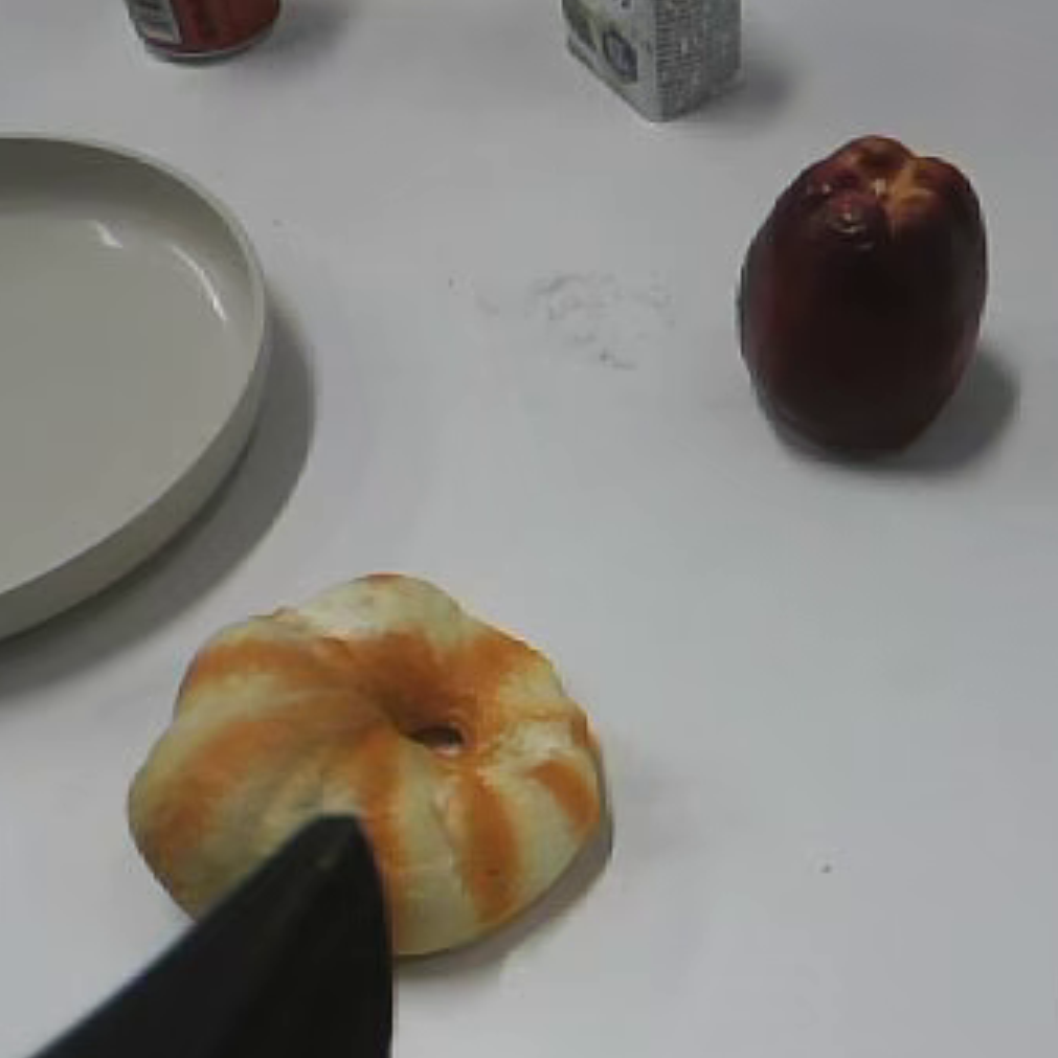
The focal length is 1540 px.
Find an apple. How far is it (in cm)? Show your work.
Location: (864, 265)
Opposite edges: (796, 431), (932, 159)
Size in pixels = √((932 - 796)² + (431 - 159)²) = 304 px
True size ≈ 8.2 cm
Depth = focal length × true size / size in pixels = 1540 × 8.2 / 304 = 41.5 cm
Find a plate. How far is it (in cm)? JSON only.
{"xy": [7, 334], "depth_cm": 48.7}
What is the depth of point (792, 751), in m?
0.40
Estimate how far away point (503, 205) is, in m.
0.54
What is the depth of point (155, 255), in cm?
50.4
